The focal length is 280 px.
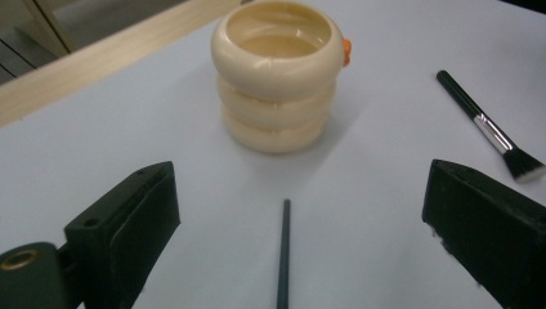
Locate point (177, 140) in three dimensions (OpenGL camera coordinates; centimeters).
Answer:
(-9.1, 1.3, -26.4)

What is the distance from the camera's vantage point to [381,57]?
1.144 feet

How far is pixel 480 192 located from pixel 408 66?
0.313 metres

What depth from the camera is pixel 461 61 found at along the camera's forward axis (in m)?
0.351

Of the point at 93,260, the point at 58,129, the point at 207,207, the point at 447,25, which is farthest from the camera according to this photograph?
the point at 447,25

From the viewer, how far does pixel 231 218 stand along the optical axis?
0.224 m

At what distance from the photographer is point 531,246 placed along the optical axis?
6.1 centimetres

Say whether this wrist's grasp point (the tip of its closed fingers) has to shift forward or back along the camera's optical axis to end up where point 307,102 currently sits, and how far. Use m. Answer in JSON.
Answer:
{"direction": "forward", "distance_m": 0.098}

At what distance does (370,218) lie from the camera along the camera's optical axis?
0.746 feet

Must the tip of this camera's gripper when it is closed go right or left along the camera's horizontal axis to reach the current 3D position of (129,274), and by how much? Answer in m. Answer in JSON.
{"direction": "left", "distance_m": 0.045}

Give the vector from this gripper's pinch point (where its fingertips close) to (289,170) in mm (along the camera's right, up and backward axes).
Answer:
(5, -7, -137)

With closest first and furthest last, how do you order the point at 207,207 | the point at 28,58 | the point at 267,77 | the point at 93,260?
the point at 93,260
the point at 267,77
the point at 207,207
the point at 28,58

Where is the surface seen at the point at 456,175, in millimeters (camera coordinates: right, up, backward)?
(53, -6, -81)

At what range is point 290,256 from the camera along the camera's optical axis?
20.8 cm

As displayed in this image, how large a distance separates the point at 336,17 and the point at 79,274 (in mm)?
425

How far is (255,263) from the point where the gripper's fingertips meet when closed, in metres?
0.118

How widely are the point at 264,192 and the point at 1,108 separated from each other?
0.308 meters

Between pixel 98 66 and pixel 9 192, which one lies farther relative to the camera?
pixel 98 66

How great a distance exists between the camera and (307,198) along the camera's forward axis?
0.235 metres

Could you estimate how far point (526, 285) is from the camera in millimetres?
63

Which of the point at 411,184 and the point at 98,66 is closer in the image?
the point at 411,184

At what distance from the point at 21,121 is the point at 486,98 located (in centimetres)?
48.8

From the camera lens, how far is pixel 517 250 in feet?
0.212

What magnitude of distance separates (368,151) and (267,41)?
0.138 meters

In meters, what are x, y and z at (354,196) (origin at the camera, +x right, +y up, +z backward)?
(0.070, -0.036, -0.238)

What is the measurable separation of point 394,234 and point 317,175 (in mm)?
78

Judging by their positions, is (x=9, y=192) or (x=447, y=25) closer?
(x=9, y=192)
